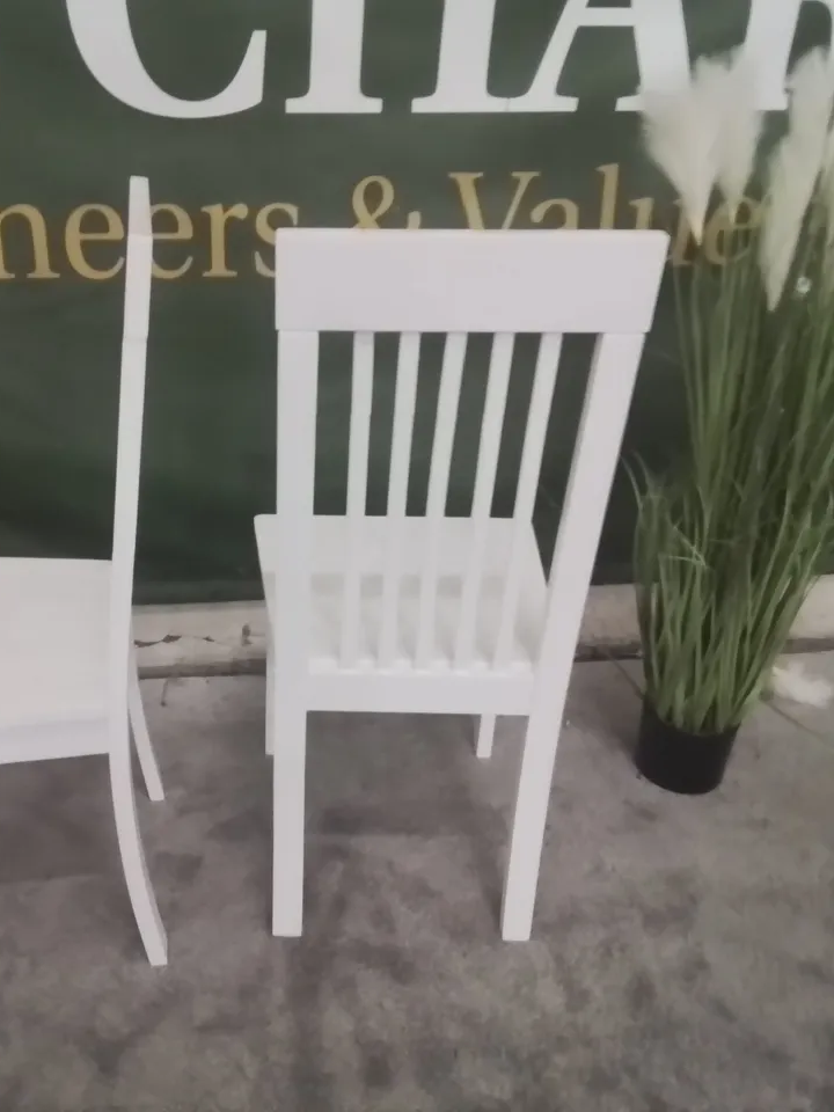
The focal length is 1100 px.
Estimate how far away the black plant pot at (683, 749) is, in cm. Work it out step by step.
Opposite edges: (637, 737), (727, 766)
True size ≈ 14.5 cm
Size in pixels = √((727 − 637)² + (766 − 737)²) = 95 px
Depth = focal length × true size ÷ size in pixels = 1100 × 14.5 ÷ 95 = 167.9 cm
